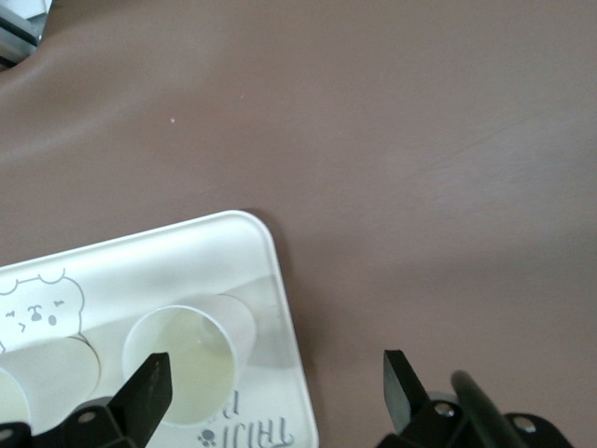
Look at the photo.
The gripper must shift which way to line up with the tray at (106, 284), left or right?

Left

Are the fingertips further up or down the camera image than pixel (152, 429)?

Up

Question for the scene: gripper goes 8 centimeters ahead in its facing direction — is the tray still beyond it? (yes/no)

Yes

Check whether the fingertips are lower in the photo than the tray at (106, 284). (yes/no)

Yes

